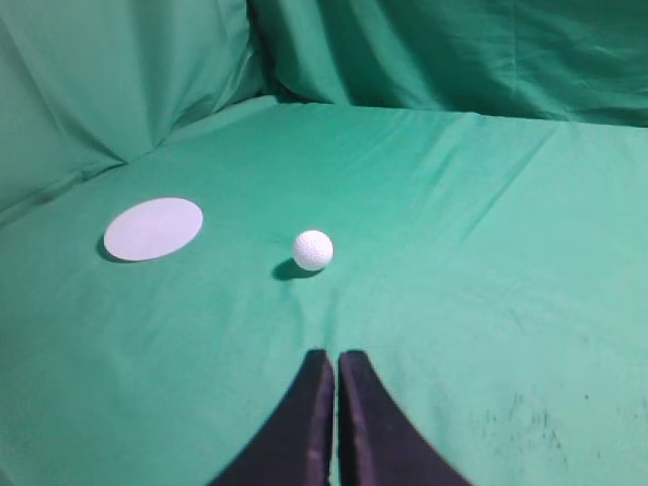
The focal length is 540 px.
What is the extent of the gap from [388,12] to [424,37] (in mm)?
70

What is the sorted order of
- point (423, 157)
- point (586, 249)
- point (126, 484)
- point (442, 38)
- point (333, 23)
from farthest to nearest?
point (333, 23)
point (442, 38)
point (423, 157)
point (586, 249)
point (126, 484)

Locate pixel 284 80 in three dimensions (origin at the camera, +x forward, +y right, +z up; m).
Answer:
(0.975, -0.073, 0.296)

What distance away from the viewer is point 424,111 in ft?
2.708

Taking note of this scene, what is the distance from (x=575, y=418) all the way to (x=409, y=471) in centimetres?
32.7

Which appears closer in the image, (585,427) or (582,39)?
(585,427)

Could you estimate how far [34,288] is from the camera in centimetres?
62.8

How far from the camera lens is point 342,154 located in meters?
0.758

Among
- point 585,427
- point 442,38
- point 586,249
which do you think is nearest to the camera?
point 585,427

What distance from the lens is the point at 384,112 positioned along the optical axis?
0.853 metres

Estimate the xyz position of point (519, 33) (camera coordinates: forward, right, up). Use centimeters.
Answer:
(70.7, 25.9, 27.8)

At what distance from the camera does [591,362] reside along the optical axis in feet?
1.257

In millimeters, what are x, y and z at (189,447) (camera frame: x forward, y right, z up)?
(398, -97, -148)

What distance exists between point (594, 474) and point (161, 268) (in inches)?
18.15

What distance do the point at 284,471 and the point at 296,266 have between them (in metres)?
0.487

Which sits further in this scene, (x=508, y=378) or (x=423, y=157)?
(x=423, y=157)

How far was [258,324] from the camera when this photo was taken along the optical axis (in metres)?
0.495

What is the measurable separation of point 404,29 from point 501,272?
47.7 centimetres

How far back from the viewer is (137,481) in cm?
38.3

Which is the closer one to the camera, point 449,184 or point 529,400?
point 529,400

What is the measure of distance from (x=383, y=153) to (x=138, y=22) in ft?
1.408

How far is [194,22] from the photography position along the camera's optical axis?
2.863 feet

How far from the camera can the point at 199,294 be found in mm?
552
